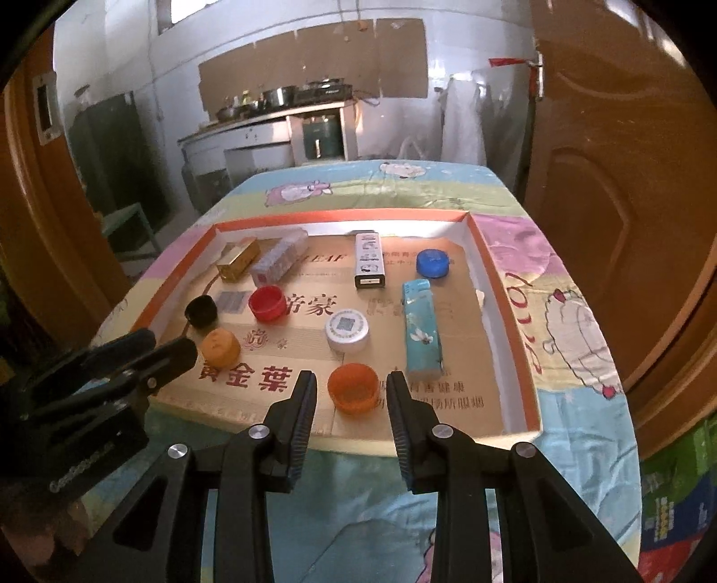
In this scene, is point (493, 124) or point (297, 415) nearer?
point (297, 415)

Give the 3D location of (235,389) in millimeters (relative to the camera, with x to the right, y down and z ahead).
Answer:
(-83, 57, 174)

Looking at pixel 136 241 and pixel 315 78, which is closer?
pixel 315 78

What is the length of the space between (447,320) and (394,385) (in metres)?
0.111

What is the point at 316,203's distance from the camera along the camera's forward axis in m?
0.381

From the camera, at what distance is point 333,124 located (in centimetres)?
140.8

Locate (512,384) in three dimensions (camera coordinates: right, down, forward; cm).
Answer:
(9.7, 4.7, 14.4)

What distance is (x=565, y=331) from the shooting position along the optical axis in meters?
0.179

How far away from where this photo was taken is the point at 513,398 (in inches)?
5.50

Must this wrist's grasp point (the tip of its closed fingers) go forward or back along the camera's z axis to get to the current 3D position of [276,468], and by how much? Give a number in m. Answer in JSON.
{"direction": "back", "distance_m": 0.061}

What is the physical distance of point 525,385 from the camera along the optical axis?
0.421ft

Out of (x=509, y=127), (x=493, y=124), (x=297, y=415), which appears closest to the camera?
(x=297, y=415)

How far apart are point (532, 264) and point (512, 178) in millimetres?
1179

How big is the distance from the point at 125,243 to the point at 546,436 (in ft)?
9.273

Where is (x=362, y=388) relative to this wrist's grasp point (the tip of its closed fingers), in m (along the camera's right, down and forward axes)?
(0.004, 0.011, 0.029)

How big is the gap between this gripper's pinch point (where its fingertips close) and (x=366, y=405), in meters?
0.031

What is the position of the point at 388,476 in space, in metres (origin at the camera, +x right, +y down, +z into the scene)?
(0.019, 0.090, 0.127)

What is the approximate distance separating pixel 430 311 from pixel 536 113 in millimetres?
1020

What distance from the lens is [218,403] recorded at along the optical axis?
167mm

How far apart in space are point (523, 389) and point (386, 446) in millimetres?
83

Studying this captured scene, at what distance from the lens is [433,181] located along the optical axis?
1.360 feet

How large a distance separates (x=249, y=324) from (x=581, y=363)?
268 millimetres

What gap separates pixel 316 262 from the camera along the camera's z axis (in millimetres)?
267

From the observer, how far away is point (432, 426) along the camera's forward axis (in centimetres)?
7.9

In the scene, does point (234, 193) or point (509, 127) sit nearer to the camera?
point (234, 193)

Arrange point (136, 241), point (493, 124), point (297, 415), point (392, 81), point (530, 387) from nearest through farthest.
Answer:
point (297, 415) < point (530, 387) < point (493, 124) < point (392, 81) < point (136, 241)

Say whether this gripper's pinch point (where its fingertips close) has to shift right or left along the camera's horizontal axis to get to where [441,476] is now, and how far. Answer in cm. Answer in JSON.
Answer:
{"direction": "right", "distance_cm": 2.3}
